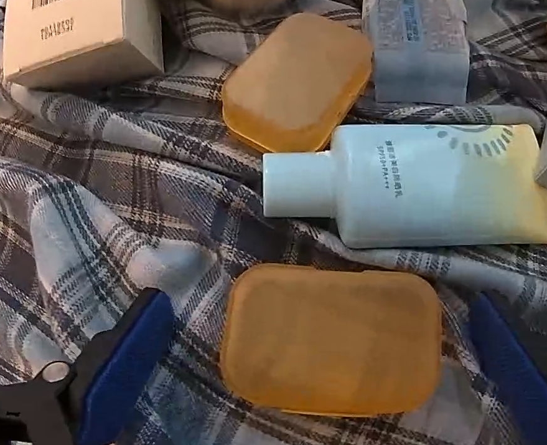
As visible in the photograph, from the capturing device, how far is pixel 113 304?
0.122 meters

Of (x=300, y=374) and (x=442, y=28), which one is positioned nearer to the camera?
(x=300, y=374)

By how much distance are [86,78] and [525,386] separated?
0.183 m

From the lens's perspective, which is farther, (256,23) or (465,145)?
(256,23)

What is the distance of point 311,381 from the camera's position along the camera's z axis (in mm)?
94

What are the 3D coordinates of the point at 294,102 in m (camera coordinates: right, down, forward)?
(0.007, -0.040, 0.125)

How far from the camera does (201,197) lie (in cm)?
12.4

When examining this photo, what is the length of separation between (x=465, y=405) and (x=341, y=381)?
0.043 metres

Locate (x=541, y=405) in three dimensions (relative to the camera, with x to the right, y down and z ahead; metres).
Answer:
(0.054, 0.040, 0.059)

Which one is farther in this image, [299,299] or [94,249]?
[94,249]

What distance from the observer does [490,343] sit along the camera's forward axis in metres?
0.089

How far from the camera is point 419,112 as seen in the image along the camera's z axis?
0.136m

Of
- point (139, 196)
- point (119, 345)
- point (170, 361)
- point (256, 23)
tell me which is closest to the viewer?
point (119, 345)

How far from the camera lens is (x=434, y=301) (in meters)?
0.098

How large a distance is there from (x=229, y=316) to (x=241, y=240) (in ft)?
0.090

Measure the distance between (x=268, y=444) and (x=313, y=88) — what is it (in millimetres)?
116

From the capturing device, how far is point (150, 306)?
0.102 m

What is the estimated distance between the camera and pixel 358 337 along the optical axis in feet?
0.318

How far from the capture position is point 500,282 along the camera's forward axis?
10.7 cm

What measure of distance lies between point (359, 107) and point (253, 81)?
4.4cm

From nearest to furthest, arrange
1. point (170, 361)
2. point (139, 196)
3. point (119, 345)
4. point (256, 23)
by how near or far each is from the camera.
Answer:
point (119, 345) → point (170, 361) → point (139, 196) → point (256, 23)

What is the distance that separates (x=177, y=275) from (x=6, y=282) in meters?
0.074

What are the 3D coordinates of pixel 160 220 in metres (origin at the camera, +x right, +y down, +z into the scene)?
(-0.041, 0.000, 0.133)
